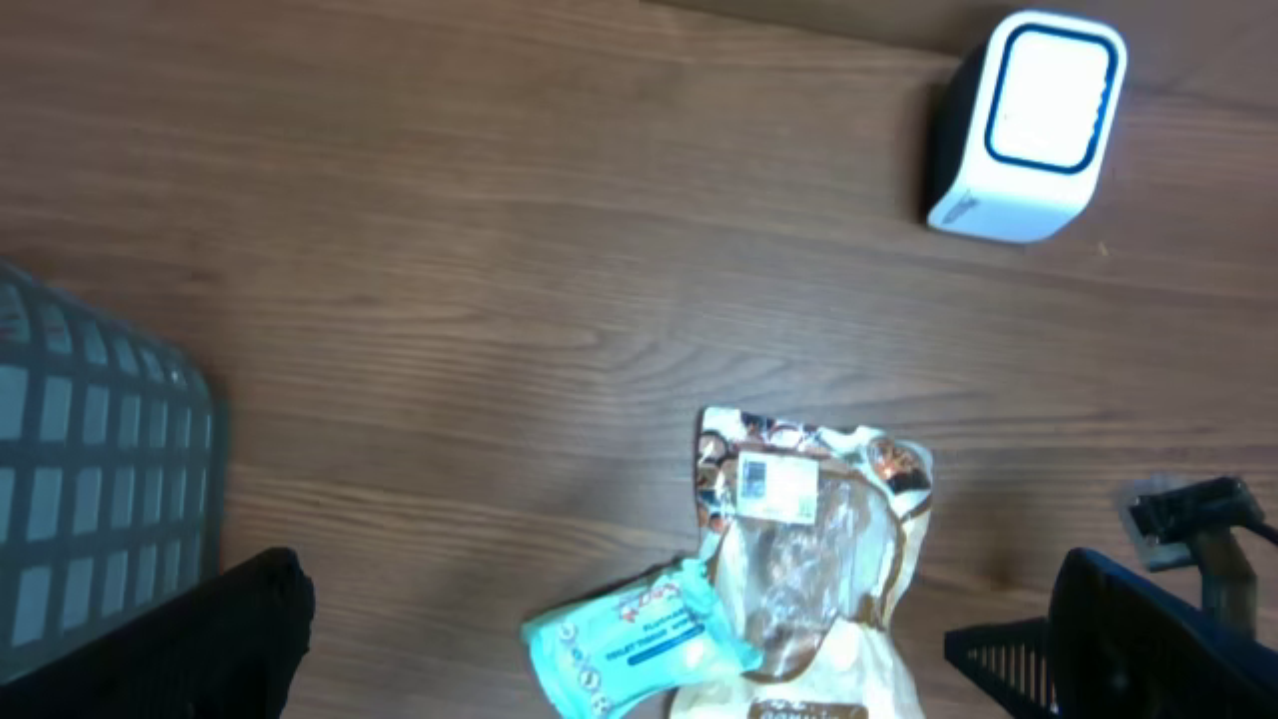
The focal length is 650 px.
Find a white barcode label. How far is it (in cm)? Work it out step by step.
Position in the image: (779, 478)
Edges: (737, 484), (818, 492)
Apparent size = √((818 - 737)² + (492 - 484)²) = 81 px
Physical size ≈ 5.0 cm
Distance = focal length × physical size / apparent size = 650 × 5.0 / 81 = 40.1 cm
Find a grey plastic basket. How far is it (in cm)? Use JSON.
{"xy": [112, 418], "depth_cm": 28.4}
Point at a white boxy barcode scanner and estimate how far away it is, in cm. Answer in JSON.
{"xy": [1031, 96], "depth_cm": 40.1}
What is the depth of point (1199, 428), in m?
0.46
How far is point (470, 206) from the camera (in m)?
0.44
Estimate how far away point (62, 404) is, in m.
0.25
